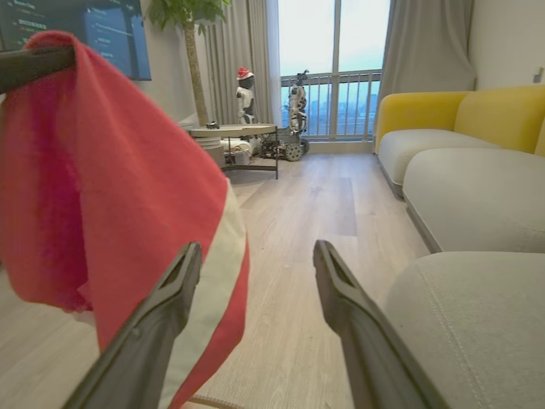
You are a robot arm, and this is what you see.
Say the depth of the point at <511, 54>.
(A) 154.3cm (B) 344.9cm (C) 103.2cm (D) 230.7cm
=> (D)
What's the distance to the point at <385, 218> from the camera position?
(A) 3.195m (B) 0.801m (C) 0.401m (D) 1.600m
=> (D)
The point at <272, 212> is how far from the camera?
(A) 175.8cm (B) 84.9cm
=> (A)
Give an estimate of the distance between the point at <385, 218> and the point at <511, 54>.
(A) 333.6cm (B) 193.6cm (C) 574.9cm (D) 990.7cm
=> (B)
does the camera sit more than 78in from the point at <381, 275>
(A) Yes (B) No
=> (B)
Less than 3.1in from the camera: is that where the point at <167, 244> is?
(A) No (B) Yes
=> (A)
